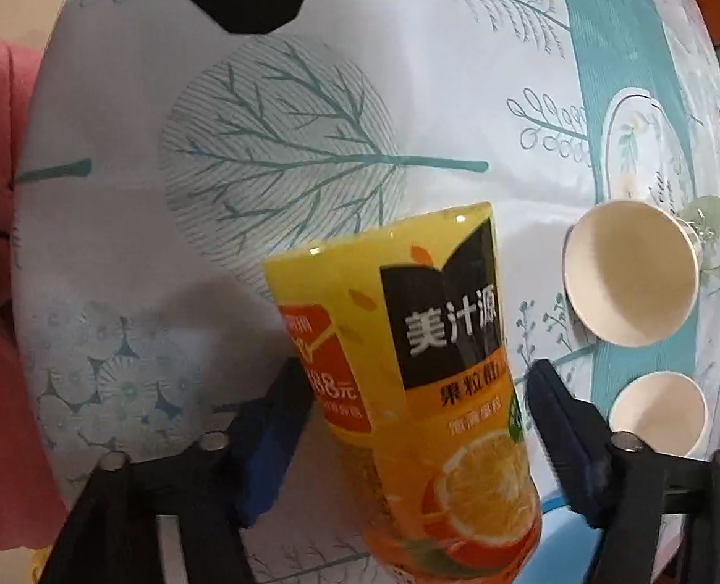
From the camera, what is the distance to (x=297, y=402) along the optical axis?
0.326 ft

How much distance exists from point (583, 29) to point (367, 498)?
308mm

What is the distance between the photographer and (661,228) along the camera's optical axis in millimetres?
133

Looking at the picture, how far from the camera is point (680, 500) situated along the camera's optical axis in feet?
0.17

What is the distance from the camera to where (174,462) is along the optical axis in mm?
73

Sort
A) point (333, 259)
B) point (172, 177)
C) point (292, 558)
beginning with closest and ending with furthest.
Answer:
point (333, 259) → point (172, 177) → point (292, 558)

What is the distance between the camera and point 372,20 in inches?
5.22

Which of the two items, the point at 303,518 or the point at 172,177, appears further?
the point at 303,518

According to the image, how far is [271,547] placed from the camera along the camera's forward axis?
13.2 centimetres

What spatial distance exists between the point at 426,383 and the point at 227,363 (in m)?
0.07

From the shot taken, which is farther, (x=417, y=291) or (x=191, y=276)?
(x=191, y=276)

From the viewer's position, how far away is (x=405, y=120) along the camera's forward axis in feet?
0.47

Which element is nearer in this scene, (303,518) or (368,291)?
(368,291)

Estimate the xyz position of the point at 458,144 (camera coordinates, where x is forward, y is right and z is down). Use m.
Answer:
(0.153, 0.042, -0.065)

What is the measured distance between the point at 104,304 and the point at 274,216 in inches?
2.67

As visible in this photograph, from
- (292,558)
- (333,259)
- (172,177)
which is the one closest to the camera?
(333,259)

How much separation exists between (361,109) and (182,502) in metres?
0.14

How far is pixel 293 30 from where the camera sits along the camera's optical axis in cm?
12.1

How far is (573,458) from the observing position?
74mm

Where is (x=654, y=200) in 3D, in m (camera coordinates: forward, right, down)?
(0.230, 0.235, -0.072)

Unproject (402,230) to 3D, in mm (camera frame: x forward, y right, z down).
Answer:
(76, 8, -12)

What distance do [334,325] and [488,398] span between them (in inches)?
1.68

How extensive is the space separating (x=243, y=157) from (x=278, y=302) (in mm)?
59
